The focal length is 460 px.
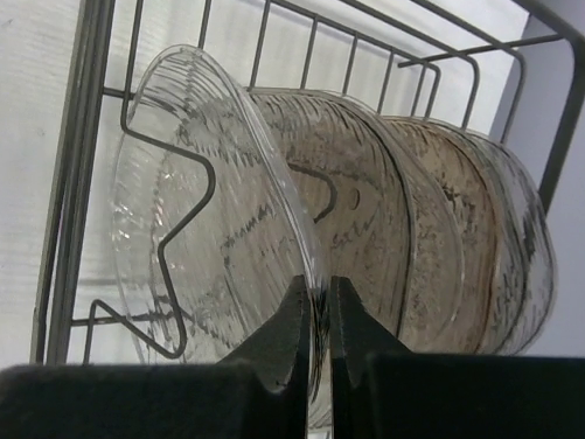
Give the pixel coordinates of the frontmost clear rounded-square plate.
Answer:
(207, 202)

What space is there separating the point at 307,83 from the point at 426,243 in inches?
5.56

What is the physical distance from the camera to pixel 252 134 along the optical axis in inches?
6.72

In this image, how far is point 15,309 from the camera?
229 millimetres

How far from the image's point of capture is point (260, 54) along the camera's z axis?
0.842 feet

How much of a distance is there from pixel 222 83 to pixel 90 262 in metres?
0.120

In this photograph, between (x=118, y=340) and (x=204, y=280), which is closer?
(x=204, y=280)

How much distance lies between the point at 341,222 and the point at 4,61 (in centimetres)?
15.5

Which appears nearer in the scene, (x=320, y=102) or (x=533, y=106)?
(x=320, y=102)

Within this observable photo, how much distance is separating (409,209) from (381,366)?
14.7 cm

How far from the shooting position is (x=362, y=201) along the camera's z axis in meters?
0.177

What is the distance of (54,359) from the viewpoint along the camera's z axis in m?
0.225

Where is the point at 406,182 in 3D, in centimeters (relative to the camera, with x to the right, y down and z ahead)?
(4.5, -1.5, 17.9)

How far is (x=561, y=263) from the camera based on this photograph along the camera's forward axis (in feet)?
1.260

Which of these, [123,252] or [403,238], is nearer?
[403,238]

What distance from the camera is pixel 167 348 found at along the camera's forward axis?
0.237 meters

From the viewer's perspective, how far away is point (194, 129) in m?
0.206

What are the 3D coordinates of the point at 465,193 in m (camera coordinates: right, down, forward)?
(0.078, -0.012, 0.201)

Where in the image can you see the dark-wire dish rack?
[85, 144]
